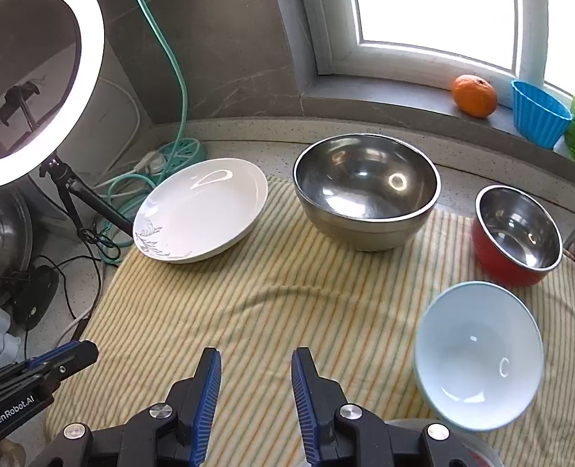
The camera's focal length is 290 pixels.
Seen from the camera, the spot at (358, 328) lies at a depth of 24cm.
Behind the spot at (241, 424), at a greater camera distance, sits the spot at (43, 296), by 16cm.
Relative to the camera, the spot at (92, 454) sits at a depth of 4cm.
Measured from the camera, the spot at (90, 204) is 34cm away.
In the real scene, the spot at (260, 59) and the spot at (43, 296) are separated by 53cm, point to point.
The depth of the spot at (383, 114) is 41cm.
